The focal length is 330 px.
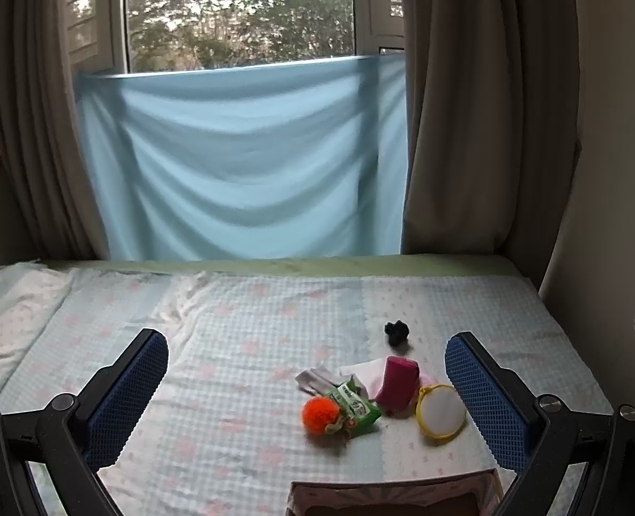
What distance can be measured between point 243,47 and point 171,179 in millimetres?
551

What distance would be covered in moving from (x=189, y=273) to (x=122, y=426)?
3.193ft

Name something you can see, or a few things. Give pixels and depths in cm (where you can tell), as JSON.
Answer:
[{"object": "bed", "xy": [228, 340], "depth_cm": 77.0}, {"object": "green packet", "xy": [355, 404], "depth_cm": 58.0}, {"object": "blue cloth", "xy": [244, 158], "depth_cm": 110.5}, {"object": "orange pompom", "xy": [320, 413], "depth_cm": 54.9}, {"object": "magenta pouch", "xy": [397, 382], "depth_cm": 59.2}, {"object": "yellow-rimmed round mirror", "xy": [440, 411]}]

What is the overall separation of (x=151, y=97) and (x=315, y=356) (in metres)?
1.014

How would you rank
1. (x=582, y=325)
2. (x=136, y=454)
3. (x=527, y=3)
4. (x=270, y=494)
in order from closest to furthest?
(x=270, y=494), (x=136, y=454), (x=527, y=3), (x=582, y=325)

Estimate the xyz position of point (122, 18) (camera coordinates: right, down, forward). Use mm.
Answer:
(-709, -864, 808)

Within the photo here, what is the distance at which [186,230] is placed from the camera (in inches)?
49.26

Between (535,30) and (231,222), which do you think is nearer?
(535,30)

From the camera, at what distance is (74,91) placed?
89.6 centimetres

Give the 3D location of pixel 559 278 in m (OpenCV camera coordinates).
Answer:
(0.838, 0.085, 0.919)

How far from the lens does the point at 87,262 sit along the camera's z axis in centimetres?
105.3

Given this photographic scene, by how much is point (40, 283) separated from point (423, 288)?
121.4 centimetres

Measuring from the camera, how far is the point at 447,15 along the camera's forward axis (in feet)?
2.122

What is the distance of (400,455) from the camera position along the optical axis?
0.517 metres

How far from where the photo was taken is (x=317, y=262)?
1.039 m

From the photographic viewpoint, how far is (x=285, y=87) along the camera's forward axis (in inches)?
38.57

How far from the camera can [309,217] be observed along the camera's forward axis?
1.224 metres

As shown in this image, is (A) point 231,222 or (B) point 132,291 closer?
(B) point 132,291
